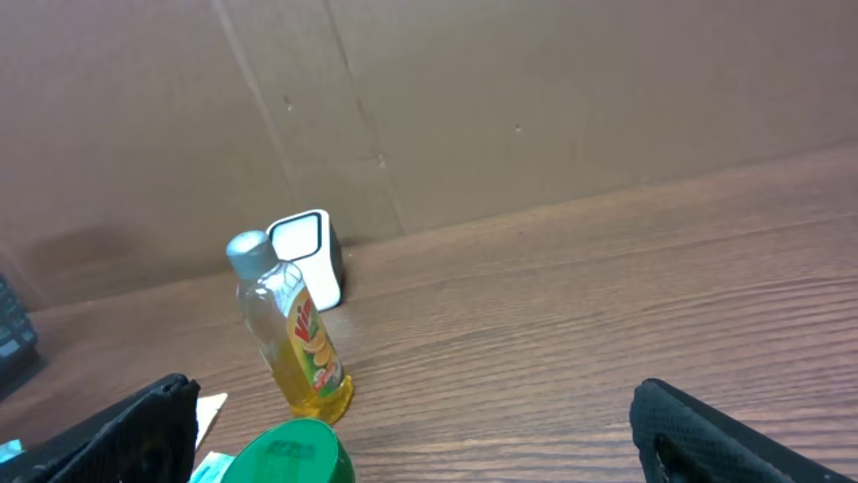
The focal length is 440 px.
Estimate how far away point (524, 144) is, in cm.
57.8
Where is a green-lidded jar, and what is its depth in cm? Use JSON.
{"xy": [296, 455], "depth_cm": 22.6}
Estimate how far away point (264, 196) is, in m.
0.663
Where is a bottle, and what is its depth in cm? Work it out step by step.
Pixel: (282, 317)
Edge pixels: (256, 342), (316, 314)
Apparent size = sqrt((316 - 256)**2 + (342 - 314)**2) = 66 px
True size ~ 4.9 cm
Depth = focal length * true size / apparent size = 440 * 4.9 / 66 = 32.7 cm
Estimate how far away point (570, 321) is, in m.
0.384
